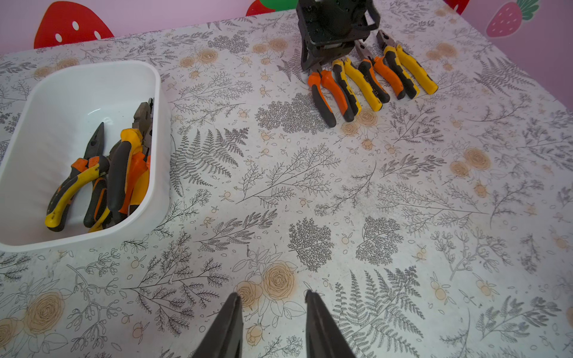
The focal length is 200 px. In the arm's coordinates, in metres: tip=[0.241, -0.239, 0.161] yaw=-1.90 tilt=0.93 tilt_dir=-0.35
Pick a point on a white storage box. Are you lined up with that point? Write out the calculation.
White storage box: pixel (88, 95)
Spot straight below the gripper: (276, 295)
Gap right in the picture ~ -0.275 m
Gap up in the picture ~ 0.246 m
Picture right, in the arm's axes = (cos(yaw), sin(yaw)) = (cos(-1.90), sin(-1.90)) = (-0.323, -0.946)
Picture up, in the arm's axes = (-sin(yaw), cos(yaw)) = (0.946, -0.323)
Move = gap right * picture right + gap up * picture up = -0.275 * (-0.323, -0.946) + 0.246 * (0.946, -0.323) = (0.322, 0.181) m
New position = tip + move = (0.241, -0.239) + (0.322, 0.181) = (0.563, -0.058) m
Distance to move = sqrt(0.322**2 + 0.181**2) = 0.369 m
Lined up (within 0.02 m)? 0.369 >= 0.02, so no
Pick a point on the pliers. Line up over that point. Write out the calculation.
Pliers: pixel (397, 57)
Spot straight below the gripper: (276, 295)
Gap right in the picture ~ 0.224 m
Gap up in the picture ~ 0.366 m
Picture right, in the arm's axes = (cos(yaw), sin(yaw)) = (cos(-1.90), sin(-1.90)) = (-0.323, -0.946)
Picture up, in the arm's axes = (-sin(yaw), cos(yaw)) = (0.946, -0.323)
Move = gap right * picture right + gap up * picture up = 0.224 * (-0.323, -0.946) + 0.366 * (0.946, -0.323) = (0.274, -0.330) m
New position = tip + move = (0.241, -0.239) + (0.274, -0.330) = (0.515, -0.569) m
Distance to move = sqrt(0.274**2 + (-0.330)**2) = 0.429 m
Lined up before moving (within 0.02 m)? 0.429 >= 0.02, so no
